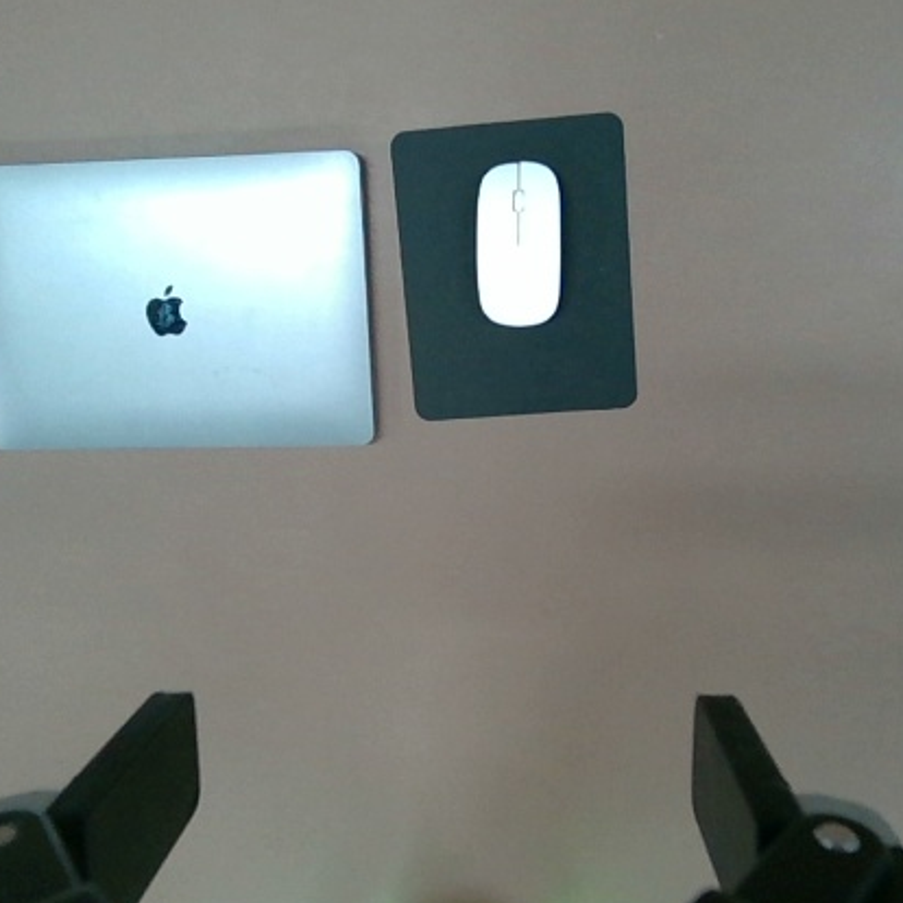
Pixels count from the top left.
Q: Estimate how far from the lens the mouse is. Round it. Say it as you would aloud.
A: fifty-nine centimetres
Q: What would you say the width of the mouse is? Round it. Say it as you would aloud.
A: six centimetres
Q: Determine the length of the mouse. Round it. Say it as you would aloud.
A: eleven centimetres
